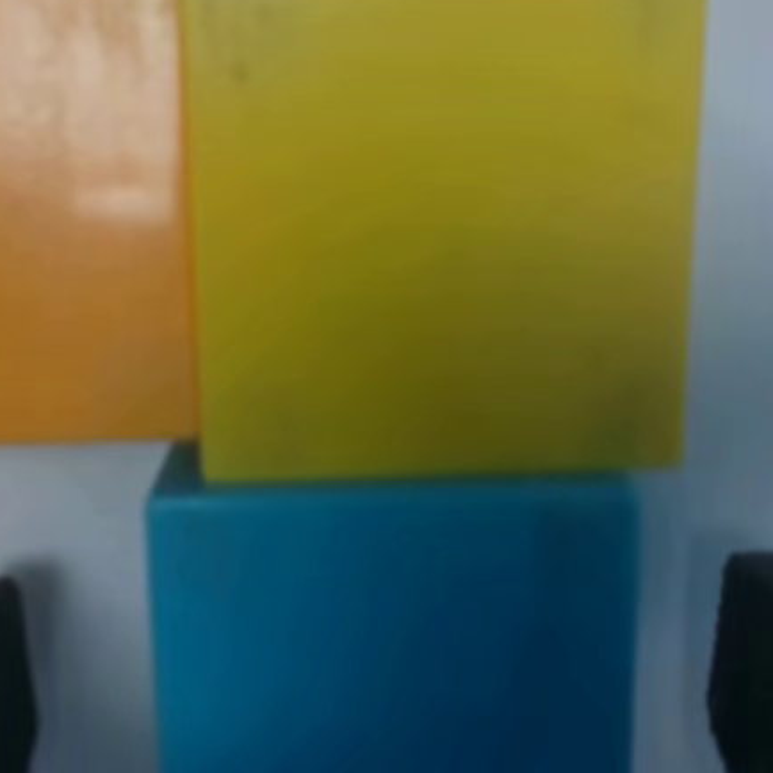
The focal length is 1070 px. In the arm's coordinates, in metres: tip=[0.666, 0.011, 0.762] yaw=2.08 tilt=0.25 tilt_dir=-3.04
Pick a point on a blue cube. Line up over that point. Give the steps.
Blue cube: pixel (392, 622)
Spot straight below the gripper: (358, 628)
Error right in the picture ≈ -0.001 m
Error up in the picture ≈ 0.011 m
Picture right, in the arm's axes = (cos(yaw), sin(yaw)) = (cos(2.08), sin(2.08)) = (-0.487, 0.873)
Picture up, in the arm's axes = (-sin(yaw), cos(yaw)) = (-0.873, -0.487)
Move = error right × picture right + error up × picture up = -0.001 × (-0.487, 0.873) + 0.011 × (-0.873, -0.487) = (-0.009, -0.006) m
Target = tip + move = (0.666, 0.011) + (-0.009, -0.006) = (0.657, 0.005) m
Length of the move = √((-0.009)² + (-0.006)²) = 0.011 m
Lined up already (within 0.02 m)? 0.011 < 0.02, so yes
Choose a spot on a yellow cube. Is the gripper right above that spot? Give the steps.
Yellow cube: pixel (446, 221)
Spot straight below the gripper: (358, 628)
Error right in the picture ≈ 0.004 m
Error up in the picture ≈ 0.046 m
Picture right, in the arm's axes = (cos(yaw), sin(yaw)) = (cos(2.08), sin(2.08)) = (-0.487, 0.873)
Picture up, in the arm's axes = (-sin(yaw), cos(yaw)) = (-0.873, -0.487)
Move = error right × picture right + error up × picture up = 0.004 × (-0.487, 0.873) + 0.046 × (-0.873, -0.487) = (-0.042, -0.019) m
Target = tip + move = (0.666, 0.011) + (-0.042, -0.019) = (0.624, -0.008) m
Length of the move = √((-0.042)² + (-0.019)²) = 0.046 m
Lined up (within 0.02 m)? 0.046 ≥ 0.02, so no
